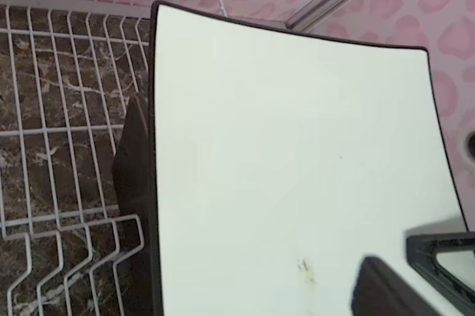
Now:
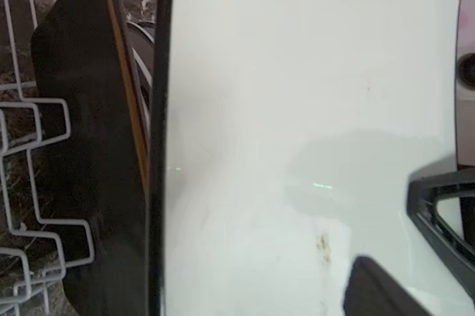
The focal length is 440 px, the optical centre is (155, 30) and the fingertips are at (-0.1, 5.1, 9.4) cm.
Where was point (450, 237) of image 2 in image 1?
[458, 286]
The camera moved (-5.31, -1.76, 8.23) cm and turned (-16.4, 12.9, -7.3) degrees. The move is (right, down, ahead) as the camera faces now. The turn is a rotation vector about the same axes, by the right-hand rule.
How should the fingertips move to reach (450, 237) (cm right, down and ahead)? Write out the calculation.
Match in image 1: (458, 286)
Lens distortion: small
Corrected for the turn = (458, 286) rotated by (16.4, -12.9, 7.3) degrees = (286, 144)
Shift in x = 286 - 450 = -164 px
Pixels from centre = 286 - 155 = 131 px
Depth = (focal length · move right - pixels from centre · move ahead) / shift = (440 · (-5.31) - 131 · 8.23) / (-164) = (-2336.4 - 1078.13) / (-164) = -3414.53 / (-164) = 20.8 cm
Right of the camera ≈ 14.0 cm
Down from the camera ≈ 9.2 cm
From the fingertips = (right, down, depth) - fingertips = (14.0, 9.2, 20.8) - (-0.1, 5.1, 9.4) = (14.1, 4.1, 11.4) cm
Between the fingers? no
